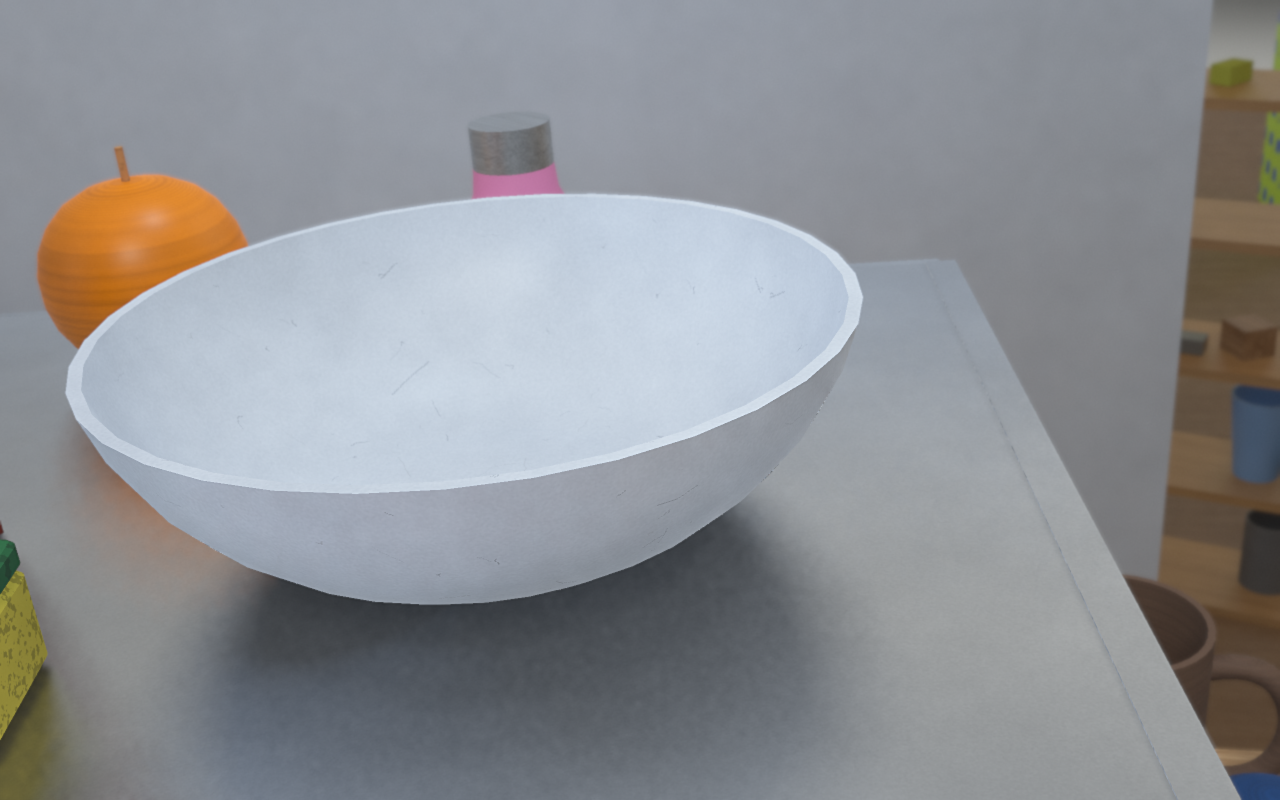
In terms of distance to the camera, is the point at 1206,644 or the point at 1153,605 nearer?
the point at 1206,644

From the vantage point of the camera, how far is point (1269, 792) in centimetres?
51.4

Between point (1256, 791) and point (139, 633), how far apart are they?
41.0 cm

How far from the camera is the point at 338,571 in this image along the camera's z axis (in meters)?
0.25

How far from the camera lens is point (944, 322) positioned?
1.370 ft

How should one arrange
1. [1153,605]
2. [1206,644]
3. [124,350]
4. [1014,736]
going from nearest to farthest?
[1014,736] → [124,350] → [1206,644] → [1153,605]

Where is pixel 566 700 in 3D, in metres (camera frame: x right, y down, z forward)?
(-0.014, 0.056, 0.263)

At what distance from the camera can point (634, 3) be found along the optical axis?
88.9cm

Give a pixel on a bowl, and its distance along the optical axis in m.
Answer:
(470, 389), 0.376 m

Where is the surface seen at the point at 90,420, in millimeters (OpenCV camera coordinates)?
(-106, 4, 270)

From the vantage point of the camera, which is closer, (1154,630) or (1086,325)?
(1154,630)

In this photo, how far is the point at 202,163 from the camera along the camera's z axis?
992mm

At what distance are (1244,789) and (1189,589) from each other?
58.39 inches

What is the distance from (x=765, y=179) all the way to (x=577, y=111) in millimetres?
132

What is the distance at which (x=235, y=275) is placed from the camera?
358mm

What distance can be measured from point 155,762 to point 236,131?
31.03 inches

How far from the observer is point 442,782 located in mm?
245

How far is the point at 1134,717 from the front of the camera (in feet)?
0.81
